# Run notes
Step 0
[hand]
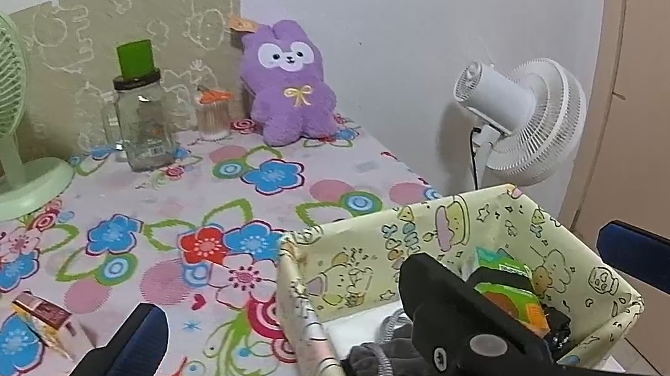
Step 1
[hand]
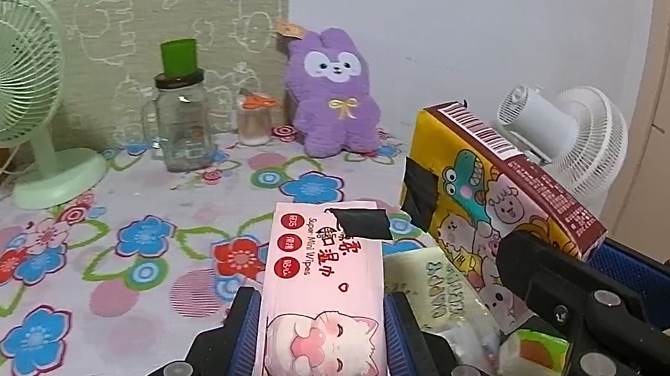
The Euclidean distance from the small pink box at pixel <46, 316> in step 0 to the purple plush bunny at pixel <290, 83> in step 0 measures 0.460 m.
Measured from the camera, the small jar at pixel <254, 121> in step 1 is 0.601 m away.
